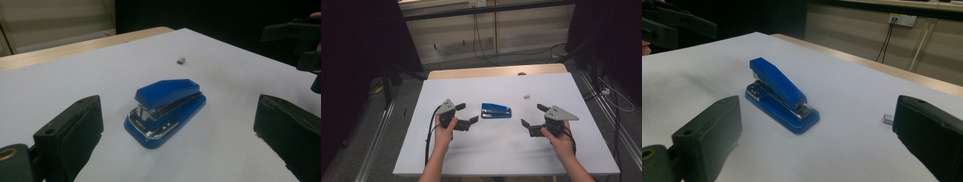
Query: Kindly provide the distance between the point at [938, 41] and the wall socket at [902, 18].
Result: That's roughly 293 mm.
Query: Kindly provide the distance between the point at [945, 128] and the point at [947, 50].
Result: That's roughly 1472 mm.
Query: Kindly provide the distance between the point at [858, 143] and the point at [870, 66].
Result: That's roughly 300 mm.
